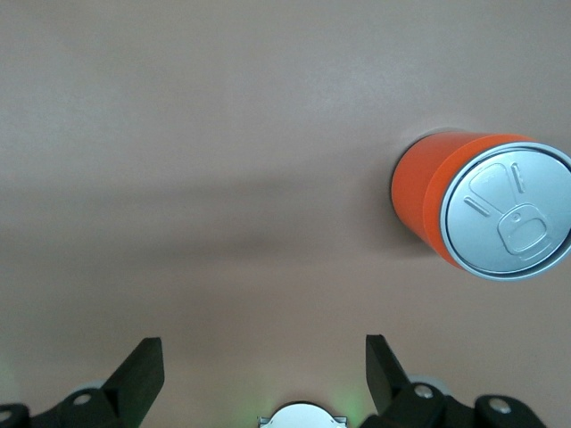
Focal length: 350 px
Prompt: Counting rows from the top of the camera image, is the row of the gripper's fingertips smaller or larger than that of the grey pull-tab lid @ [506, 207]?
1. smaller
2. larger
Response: 2. larger

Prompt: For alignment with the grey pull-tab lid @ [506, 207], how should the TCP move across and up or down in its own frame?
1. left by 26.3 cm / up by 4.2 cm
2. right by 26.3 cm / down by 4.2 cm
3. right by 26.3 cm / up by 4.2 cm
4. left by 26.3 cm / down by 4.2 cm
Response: 3. right by 26.3 cm / up by 4.2 cm

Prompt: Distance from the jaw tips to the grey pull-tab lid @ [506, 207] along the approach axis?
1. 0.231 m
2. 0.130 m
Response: 1. 0.231 m

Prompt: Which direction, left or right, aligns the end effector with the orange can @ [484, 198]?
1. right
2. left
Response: 1. right

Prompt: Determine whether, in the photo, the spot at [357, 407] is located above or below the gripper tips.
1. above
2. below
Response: 2. below

